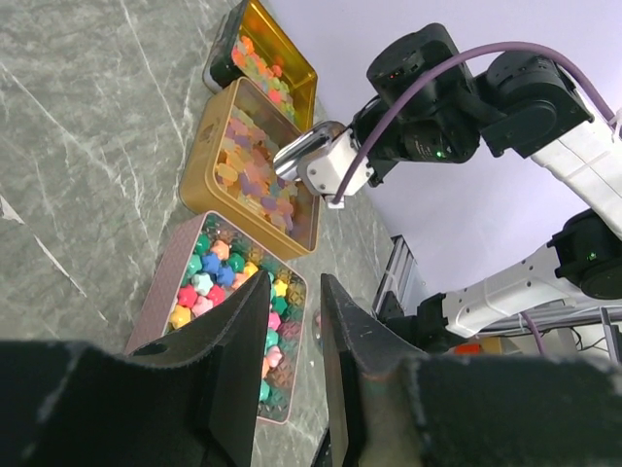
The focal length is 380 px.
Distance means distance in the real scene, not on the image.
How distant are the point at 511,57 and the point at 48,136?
1.322 ft

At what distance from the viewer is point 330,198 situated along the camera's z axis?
1.342ft

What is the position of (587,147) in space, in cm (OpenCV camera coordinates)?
(24.3, -7.7, 32.8)

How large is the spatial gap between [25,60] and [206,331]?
1.205 ft

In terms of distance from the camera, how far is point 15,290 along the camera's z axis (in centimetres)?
27.5

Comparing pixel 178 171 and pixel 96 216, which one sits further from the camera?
pixel 178 171

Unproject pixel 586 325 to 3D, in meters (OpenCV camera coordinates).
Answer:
(0.603, 0.195, 0.819)

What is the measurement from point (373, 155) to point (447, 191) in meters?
0.465

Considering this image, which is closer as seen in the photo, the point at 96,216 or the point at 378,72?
the point at 378,72

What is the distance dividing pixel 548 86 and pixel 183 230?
0.346 meters

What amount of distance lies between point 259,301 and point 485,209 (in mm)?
810

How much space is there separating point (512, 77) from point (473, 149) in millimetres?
67

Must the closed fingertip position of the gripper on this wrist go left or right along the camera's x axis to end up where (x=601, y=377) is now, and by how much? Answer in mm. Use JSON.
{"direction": "right", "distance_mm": 31}

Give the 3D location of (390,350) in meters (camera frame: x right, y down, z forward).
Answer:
(0.016, 0.023, 0.076)

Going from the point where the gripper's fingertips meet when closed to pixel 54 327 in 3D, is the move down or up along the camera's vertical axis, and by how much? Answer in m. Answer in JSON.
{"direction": "down", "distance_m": 0.052}

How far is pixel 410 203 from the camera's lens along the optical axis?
874 millimetres

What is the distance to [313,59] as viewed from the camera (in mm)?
779

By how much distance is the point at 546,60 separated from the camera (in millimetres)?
311

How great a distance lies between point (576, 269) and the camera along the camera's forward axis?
444 mm

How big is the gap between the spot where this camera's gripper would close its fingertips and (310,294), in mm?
421

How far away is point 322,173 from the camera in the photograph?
0.402 m

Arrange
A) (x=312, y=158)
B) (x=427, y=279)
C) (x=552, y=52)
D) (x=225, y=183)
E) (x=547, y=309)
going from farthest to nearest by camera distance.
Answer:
(x=427, y=279) → (x=547, y=309) → (x=225, y=183) → (x=312, y=158) → (x=552, y=52)

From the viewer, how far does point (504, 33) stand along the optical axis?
644mm

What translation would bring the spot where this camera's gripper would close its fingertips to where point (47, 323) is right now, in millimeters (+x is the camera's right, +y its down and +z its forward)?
(-193, 49, 136)

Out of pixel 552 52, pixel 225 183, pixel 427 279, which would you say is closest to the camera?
pixel 552 52

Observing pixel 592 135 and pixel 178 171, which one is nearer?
pixel 592 135

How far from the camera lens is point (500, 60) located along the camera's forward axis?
330 mm
